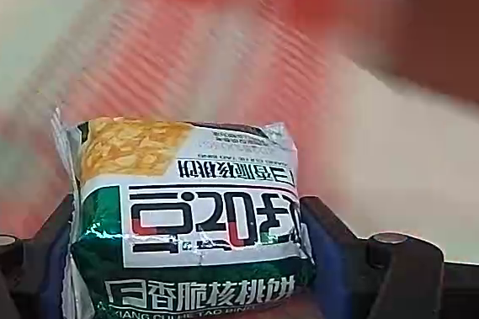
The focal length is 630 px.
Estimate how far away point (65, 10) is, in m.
0.233
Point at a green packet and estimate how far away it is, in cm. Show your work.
Position in the image: (188, 225)
Edges: (72, 224), (298, 211)
Size in the image = √((298 − 72)² + (224 − 211)²) = 226 px
Physical size ≈ 4.6 cm
Depth = focal length × physical size / size in the image = 630 × 4.6 / 226 = 12.8 cm
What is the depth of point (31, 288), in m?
0.089
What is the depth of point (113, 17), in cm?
23.0
